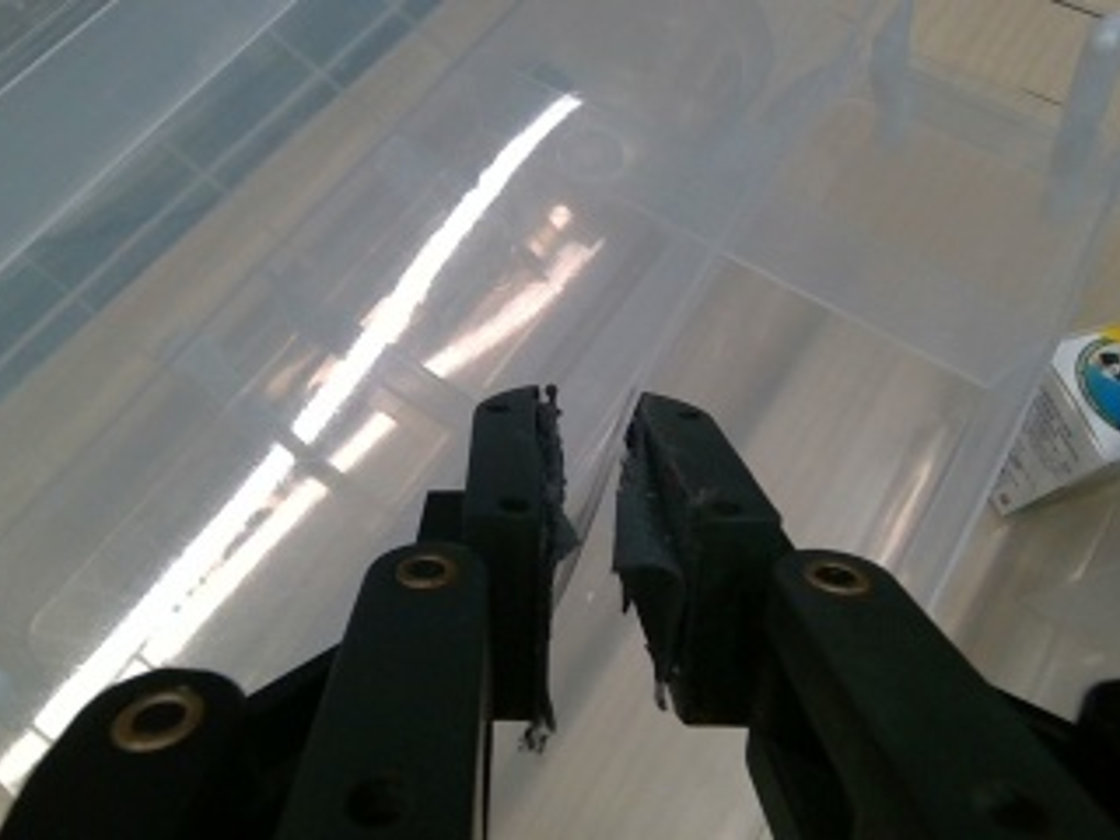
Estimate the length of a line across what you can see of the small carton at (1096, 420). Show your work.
Real size ≈ 4.5 cm
Opposite edges: (1065, 339), (1115, 470)
Size in the image = √((1115 - 1065)² + (470 - 339)²) = 140 px
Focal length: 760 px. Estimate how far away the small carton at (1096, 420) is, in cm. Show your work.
Depth = focal length · real size / size in the image = 760 · 4.5 / 140 = 24.4 cm
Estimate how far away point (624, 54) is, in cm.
41.0
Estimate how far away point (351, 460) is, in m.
0.319
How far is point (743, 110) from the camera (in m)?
0.391
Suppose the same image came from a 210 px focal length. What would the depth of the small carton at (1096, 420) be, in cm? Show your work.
Depth = focal length · real size / size in the image = 210 · 4.5 / 140 = 6.8 cm
